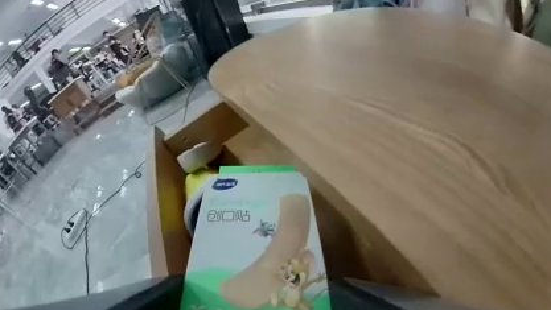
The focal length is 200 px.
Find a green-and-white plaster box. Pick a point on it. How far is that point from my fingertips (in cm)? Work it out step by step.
Where the fingertips would meet: pixel (240, 273), depth: about 10.7 cm
Green-and-white plaster box: pixel (255, 251), depth: about 9.5 cm
Ahead = object depth - fingertip depth = 9.5 - 10.7 = -1.2 cm
Right of the fingertips: about 0.8 cm
Down from the fingertips: about -1.7 cm
Total distance = sqrt(ahead^2 + right^2 + down^2) = sqrt((-1.2)^2 + 0.8^2 + (-1.7)^2) = 2.2 cm
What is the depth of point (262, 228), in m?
0.10
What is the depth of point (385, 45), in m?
0.17
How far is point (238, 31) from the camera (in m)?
1.33
